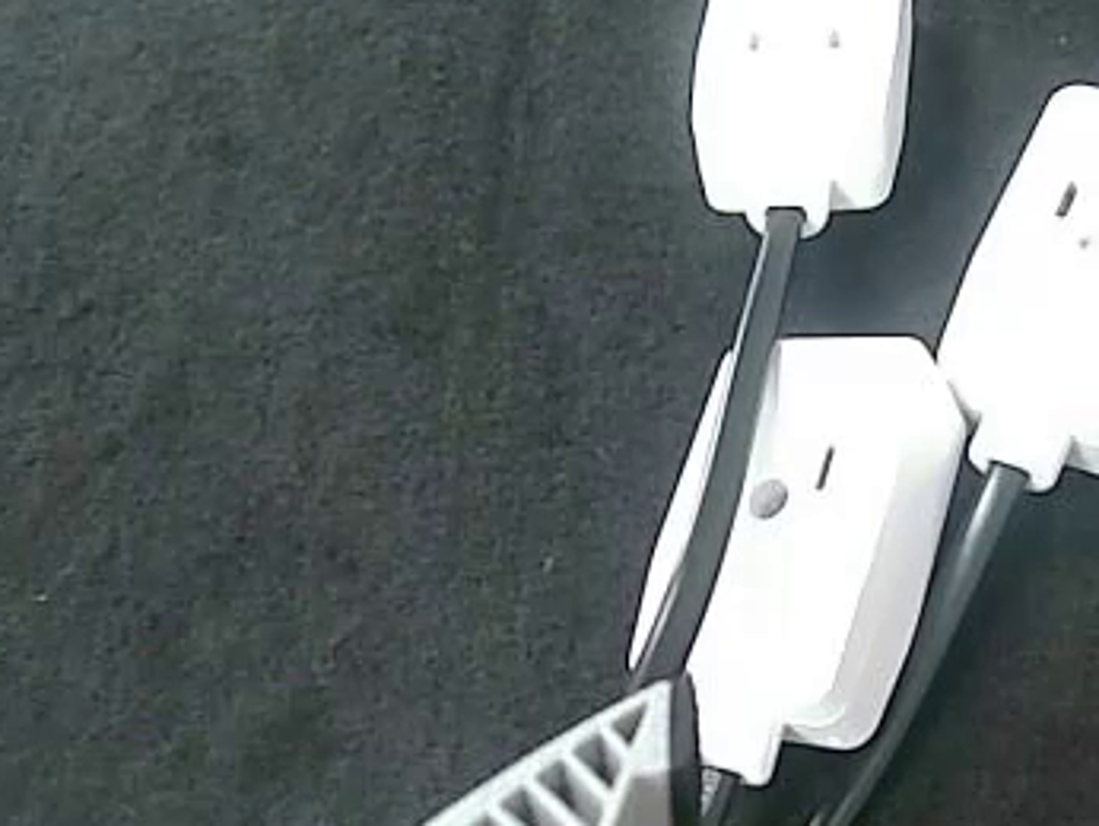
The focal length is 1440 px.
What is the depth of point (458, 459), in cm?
20.7
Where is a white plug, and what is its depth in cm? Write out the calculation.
Pixel: (798, 112)
Opposite edges: (694, 77), (906, 77)
Size in the image = 906 − 694 = 212 px
Actual size ≈ 3.0 cm
Depth = focal length × actual size ÷ size in the image = 1440 × 3.0 ÷ 212 = 20.4 cm
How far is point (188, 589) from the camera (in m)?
0.204
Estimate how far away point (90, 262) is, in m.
0.235
